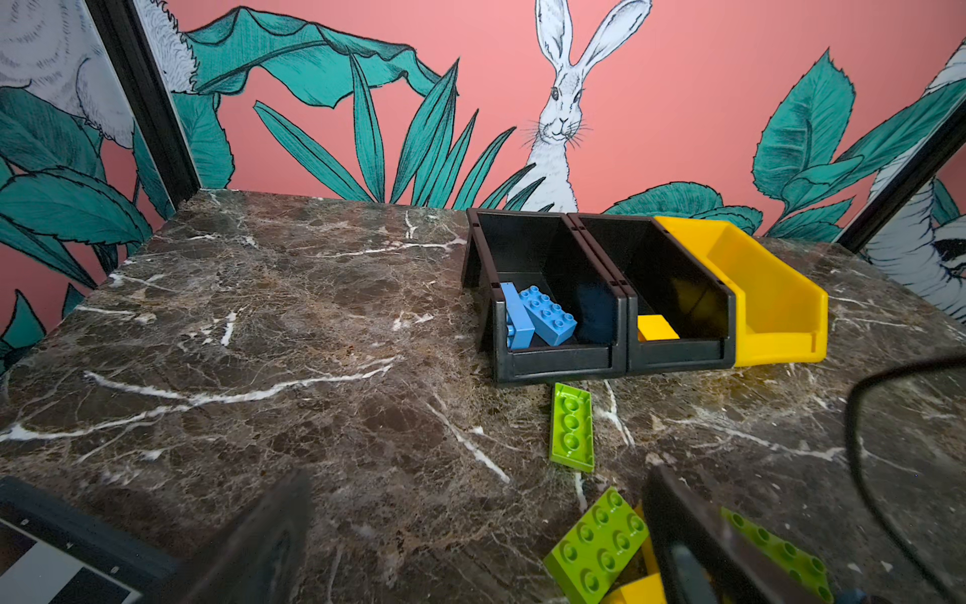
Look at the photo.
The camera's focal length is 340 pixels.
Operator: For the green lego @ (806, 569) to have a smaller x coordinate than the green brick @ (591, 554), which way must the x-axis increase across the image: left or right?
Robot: left
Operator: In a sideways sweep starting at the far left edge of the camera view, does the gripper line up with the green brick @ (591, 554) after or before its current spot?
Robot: after
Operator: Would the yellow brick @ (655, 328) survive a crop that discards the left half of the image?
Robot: yes
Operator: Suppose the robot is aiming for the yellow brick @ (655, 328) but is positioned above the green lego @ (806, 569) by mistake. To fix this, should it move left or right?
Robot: left
